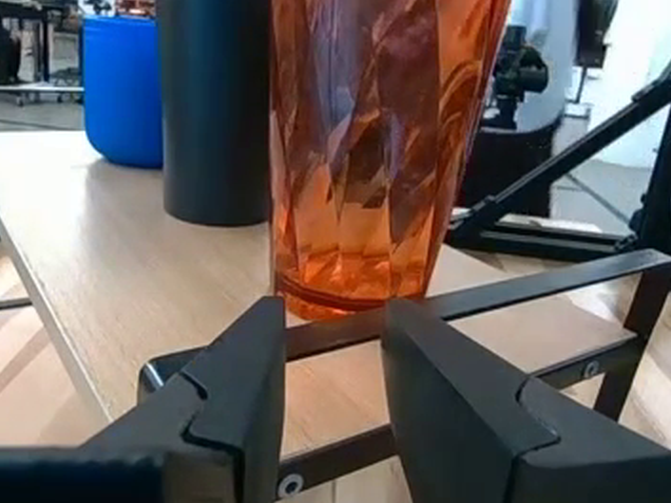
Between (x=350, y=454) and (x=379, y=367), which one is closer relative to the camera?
(x=350, y=454)

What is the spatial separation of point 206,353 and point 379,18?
0.131 metres

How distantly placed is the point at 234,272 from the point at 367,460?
124mm

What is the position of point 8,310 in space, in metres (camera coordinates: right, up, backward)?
(-0.272, -0.049, -0.494)

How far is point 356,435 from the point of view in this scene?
0.148 m

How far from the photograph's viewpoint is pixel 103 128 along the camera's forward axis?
0.385 metres

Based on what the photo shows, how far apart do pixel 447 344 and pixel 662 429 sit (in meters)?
0.445

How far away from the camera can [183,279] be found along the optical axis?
0.242m

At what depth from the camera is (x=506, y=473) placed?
6.5 cm

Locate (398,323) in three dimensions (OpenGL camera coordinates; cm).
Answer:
(0.9, -1.1, -9.6)

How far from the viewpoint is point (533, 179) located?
735 millimetres

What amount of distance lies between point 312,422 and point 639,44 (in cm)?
526.7

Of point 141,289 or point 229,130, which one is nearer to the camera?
point 141,289

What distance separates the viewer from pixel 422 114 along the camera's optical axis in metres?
0.192

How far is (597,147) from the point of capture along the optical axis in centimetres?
72.3

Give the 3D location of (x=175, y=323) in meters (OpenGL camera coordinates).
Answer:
(-0.055, -0.025, -0.208)

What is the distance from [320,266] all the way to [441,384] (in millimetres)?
143

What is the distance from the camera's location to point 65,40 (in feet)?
15.890

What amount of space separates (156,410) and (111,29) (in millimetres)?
347

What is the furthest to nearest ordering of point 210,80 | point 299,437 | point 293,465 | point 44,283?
1. point 210,80
2. point 44,283
3. point 299,437
4. point 293,465

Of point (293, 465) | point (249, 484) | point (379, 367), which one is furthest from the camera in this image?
point (379, 367)

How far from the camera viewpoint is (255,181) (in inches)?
12.02

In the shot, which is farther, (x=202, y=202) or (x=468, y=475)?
(x=202, y=202)
